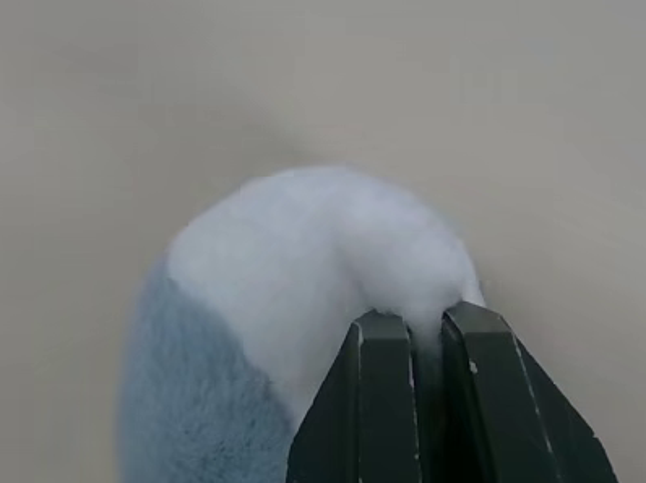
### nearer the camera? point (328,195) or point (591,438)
That's point (591,438).

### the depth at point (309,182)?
About 0.105 m from the camera.

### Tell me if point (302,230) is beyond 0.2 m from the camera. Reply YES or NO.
NO

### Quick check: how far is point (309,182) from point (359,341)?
About 0.034 m.

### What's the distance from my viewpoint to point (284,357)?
The camera is 0.091 m from point (284,357).

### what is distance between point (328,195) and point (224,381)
About 0.033 m, straight-line.

